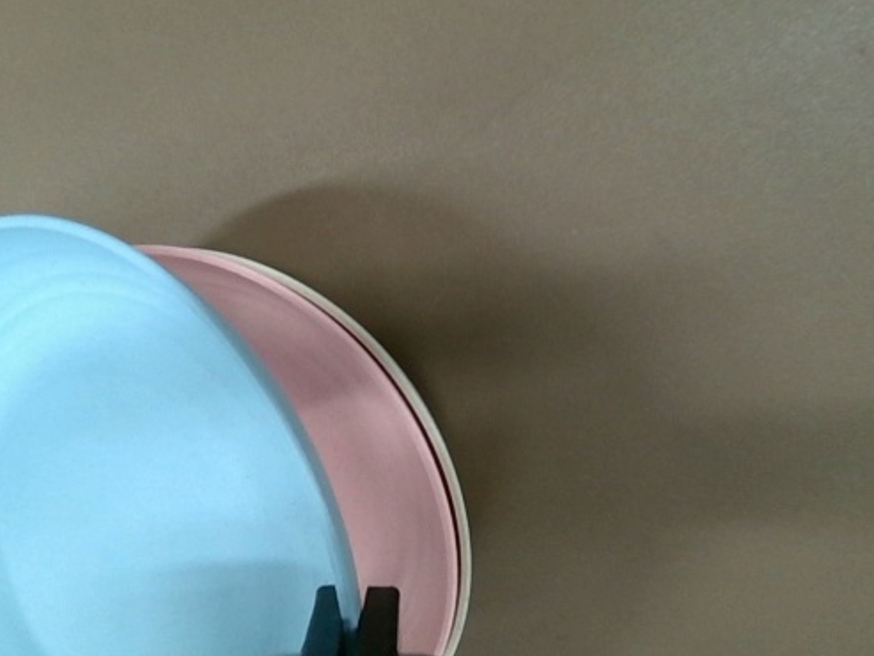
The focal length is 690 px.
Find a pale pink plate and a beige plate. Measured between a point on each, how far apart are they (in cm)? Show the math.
Pale pink plate: pixel (364, 460), depth ≈ 22.7 cm
Beige plate: pixel (456, 516), depth ≈ 21.7 cm
Offset in the image plane ≈ 3.4 cm
Depth offset = 22.7 - 21.7 = 1.0 cm
Total distance = sqrt(offset in the image plane^2 + depth offset^2) = sqrt(3.4^2 + 1.0^2) = 3.5 cm
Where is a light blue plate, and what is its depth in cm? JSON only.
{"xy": [61, 479], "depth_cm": 21.3}
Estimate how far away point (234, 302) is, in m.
0.23
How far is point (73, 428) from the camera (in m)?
0.20
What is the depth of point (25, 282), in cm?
18.4
